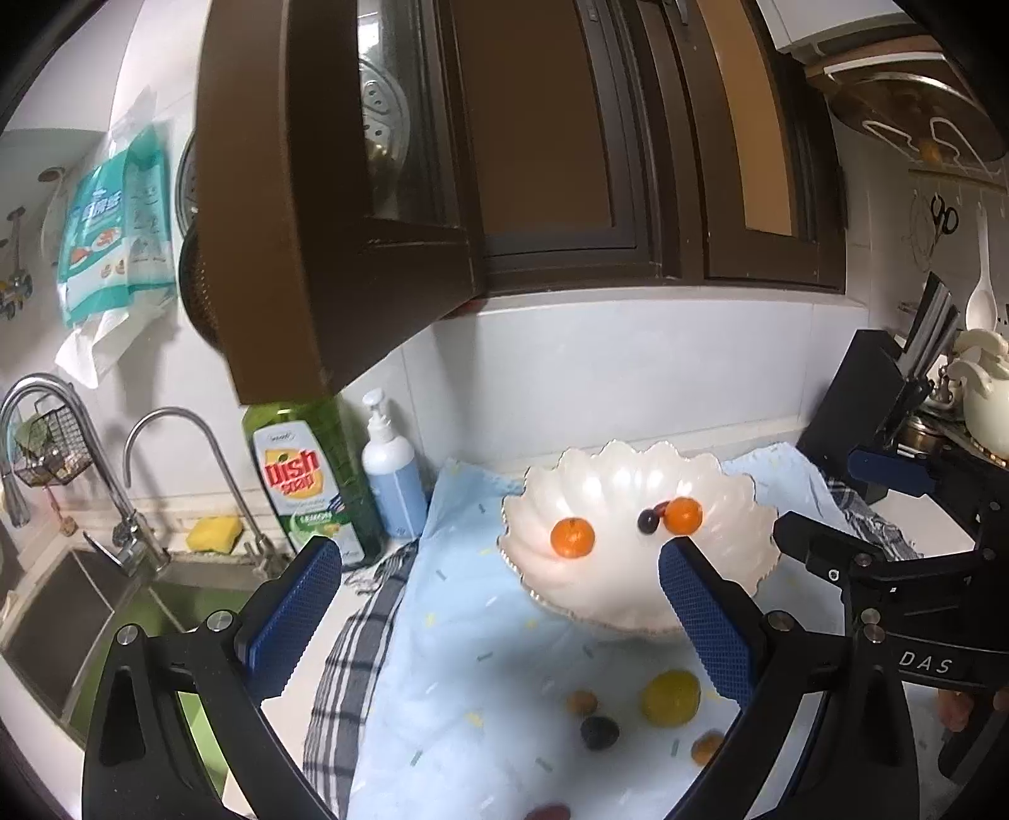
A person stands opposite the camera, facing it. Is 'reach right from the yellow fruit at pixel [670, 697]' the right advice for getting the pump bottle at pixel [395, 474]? yes
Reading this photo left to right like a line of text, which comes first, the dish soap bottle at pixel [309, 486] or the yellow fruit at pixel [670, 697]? the dish soap bottle
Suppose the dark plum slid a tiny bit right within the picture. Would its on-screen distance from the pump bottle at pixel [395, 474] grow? yes
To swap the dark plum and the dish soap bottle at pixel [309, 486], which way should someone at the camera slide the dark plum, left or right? left
